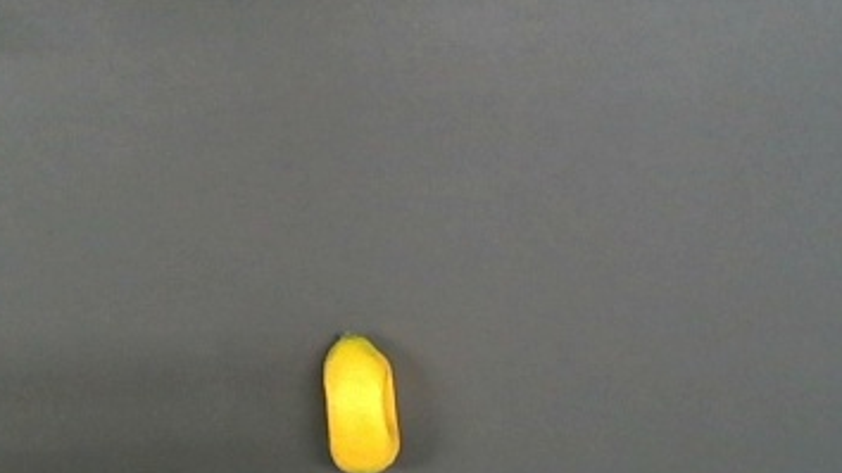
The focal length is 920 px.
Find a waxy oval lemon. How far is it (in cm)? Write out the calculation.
Pixel: (362, 405)
Edges: (325, 408), (398, 401)
Span in pixels = √((398 - 325)² + (408 - 401)²) = 73 px
Physical span ≈ 4.4 cm
Depth = focal length × physical span / span in pixels = 920 × 4.4 / 73 = 55.5 cm
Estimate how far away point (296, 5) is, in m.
0.56
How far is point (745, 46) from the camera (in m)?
0.57
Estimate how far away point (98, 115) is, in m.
0.57
